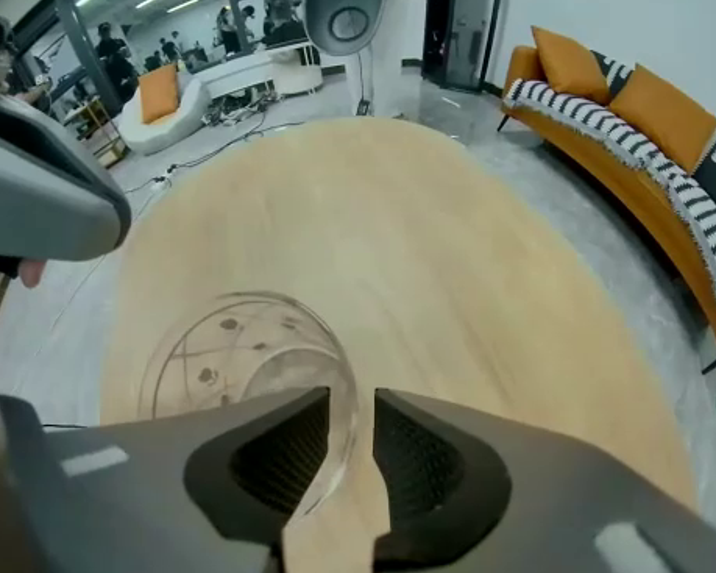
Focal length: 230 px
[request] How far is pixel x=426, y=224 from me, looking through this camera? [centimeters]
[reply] I'd estimate 21.3 cm.
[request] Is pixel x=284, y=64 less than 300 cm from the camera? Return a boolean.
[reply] True
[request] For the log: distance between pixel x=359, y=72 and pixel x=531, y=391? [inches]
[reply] It comes to 54.4 in.
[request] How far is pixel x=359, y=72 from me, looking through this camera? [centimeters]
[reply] The depth is 91.5 cm.
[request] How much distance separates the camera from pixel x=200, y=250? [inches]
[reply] That's 8.5 in.
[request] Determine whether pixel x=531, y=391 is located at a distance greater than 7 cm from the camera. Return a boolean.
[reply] True
